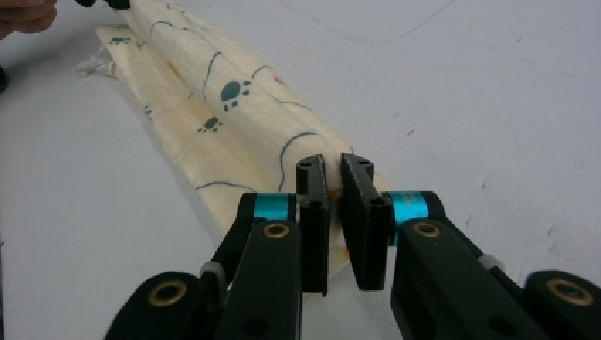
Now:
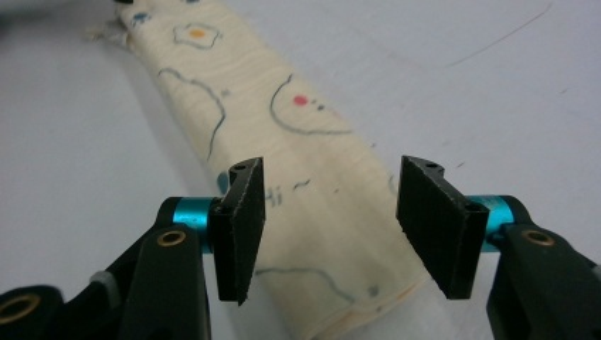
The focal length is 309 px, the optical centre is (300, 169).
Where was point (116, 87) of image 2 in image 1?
[106, 113]
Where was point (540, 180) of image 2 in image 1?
[489, 135]
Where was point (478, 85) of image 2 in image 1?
[431, 51]
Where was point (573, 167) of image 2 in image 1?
[523, 117]
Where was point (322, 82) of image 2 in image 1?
[282, 76]
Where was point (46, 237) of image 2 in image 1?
[57, 252]
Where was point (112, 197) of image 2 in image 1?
[107, 211]
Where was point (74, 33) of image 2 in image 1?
[70, 71]
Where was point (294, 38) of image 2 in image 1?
[257, 38]
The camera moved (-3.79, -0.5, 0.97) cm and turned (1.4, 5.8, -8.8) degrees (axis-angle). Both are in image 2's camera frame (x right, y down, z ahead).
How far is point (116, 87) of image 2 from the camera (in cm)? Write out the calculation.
In image 1: (106, 113)
Lens distortion: small
Without the rotation = (106, 113) rotated by (-1.4, -5.8, 8.8) degrees = (72, 84)
Parallax in x = 72 − 116 = -44 px
Pixels from centre = 72 − 300 = -228 px
Depth = (focal length × move right − pixels from centre × move ahead) ÷ parallax = (309 × (-3.79) − (-228) × 0.97) ÷ (-44) = (-1171.11 − (-221.16)) ÷ (-44) = -949.95 ÷ (-44) = 21.6 cm
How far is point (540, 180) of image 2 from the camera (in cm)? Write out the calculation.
In image 1: (489, 135)
Lens distortion: small
Without the rotation = (489, 135) rotated by (-1.4, -5.8, 8.8) degrees = (450, 170)
Parallax in x = 450 − 540 = -90 px
Pixels from centre = 450 − 300 = 150 px
Depth = (focal length × move right − pixels from centre × move ahead) ÷ parallax = (309 × (-3.79) − 150 × 0.97) ÷ (-90) = (-1171.11 − 145.5) ÷ (-90) = -1316.61 ÷ (-90) = 14.6 cm
